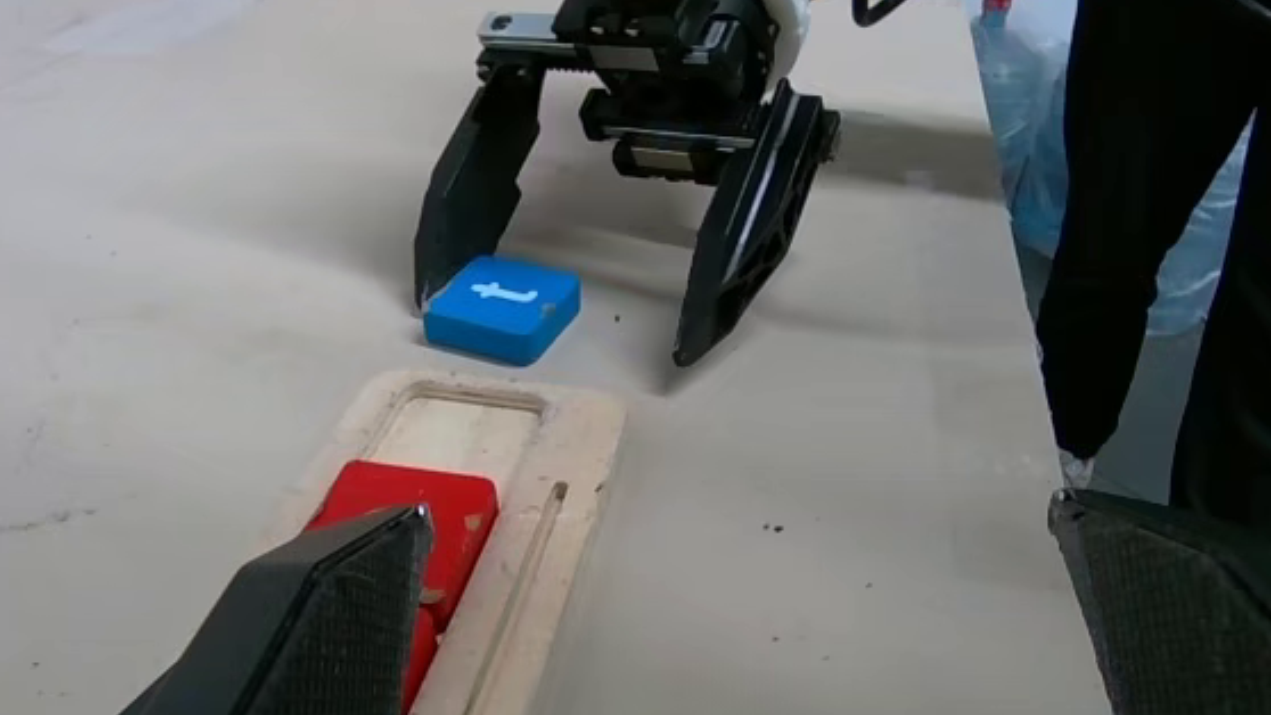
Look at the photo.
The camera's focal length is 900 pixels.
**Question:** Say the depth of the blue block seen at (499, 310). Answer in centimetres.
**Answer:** It's 22.3 centimetres away.

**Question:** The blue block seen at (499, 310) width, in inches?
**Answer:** roughly 1.3 inches

